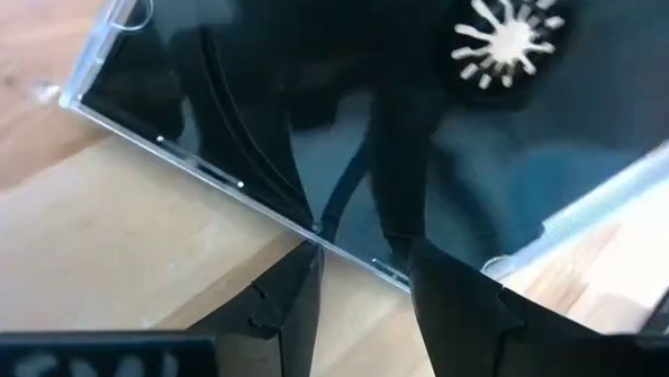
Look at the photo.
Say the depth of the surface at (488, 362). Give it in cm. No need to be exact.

approximately 6 centimeters

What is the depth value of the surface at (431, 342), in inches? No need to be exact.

approximately 3 inches

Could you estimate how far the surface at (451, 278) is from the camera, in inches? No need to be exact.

approximately 3 inches

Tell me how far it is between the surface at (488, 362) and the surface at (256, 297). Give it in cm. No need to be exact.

approximately 4 centimeters

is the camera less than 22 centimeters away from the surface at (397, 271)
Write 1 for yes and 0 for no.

1

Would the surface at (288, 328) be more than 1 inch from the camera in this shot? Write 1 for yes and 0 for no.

1

